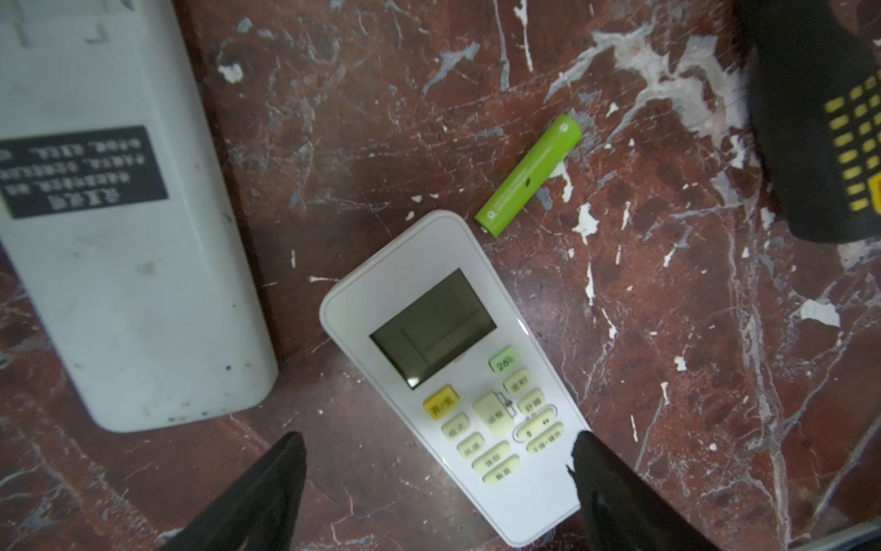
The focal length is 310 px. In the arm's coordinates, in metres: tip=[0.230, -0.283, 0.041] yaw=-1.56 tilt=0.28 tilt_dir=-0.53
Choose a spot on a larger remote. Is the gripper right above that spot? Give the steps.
Larger remote: pixel (109, 215)
Spot straight below the gripper: (429, 419)
Error right in the picture ≈ -0.084 m
Error up in the picture ≈ 0.067 m
Picture right, in the arm's axes = (cos(yaw), sin(yaw)) = (cos(-1.56), sin(-1.56)) = (0.011, -1.000)
Picture up, in the arm's axes = (-sin(yaw), cos(yaw)) = (1.000, 0.011)
Move = error right · picture right + error up · picture up = -0.084 · (0.011, -1.000) + 0.067 · (1.000, 0.011) = (0.066, 0.085) m
Target = tip + move = (0.230, -0.283) + (0.066, 0.085) = (0.296, -0.198) m
Distance to move = √(0.066² + 0.085²) = 0.108 m
Lined up (within 0.02 m)? 0.108 ≥ 0.02, so no
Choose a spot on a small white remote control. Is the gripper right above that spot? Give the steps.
Small white remote control: pixel (458, 381)
Spot straight below the gripper: (429, 419)
Error right in the picture ≈ 0.010 m
Error up in the picture ≈ 0.013 m
Picture right, in the arm's axes = (cos(yaw), sin(yaw)) = (cos(-1.56), sin(-1.56)) = (0.011, -1.000)
Picture up, in the arm's axes = (-sin(yaw), cos(yaw)) = (1.000, 0.011)
Move = error right · picture right + error up · picture up = 0.010 · (0.011, -1.000) + 0.013 · (1.000, 0.011) = (0.013, -0.010) m
Target = tip + move = (0.230, -0.283) + (0.013, -0.010) = (0.243, -0.293) m
Distance to move = √(0.013² + (-0.010)²) = 0.016 m
Lined up (within 0.02 m)? 0.016 < 0.02, so yes
